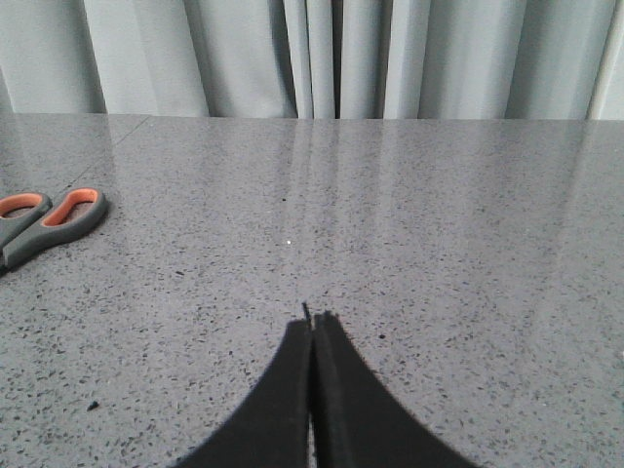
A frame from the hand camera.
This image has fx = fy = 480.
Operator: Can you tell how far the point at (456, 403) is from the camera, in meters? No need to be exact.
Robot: 0.20
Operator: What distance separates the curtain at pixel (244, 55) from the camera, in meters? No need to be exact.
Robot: 0.63
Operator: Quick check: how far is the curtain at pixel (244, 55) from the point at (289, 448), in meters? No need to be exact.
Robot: 0.62
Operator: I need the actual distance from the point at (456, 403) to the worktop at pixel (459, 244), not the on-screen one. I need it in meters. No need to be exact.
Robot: 0.14
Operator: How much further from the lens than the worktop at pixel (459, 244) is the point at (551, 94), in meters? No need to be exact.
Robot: 0.31
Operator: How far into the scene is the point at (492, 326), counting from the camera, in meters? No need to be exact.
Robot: 0.25
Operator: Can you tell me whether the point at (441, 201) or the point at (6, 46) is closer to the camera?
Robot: point at (441, 201)
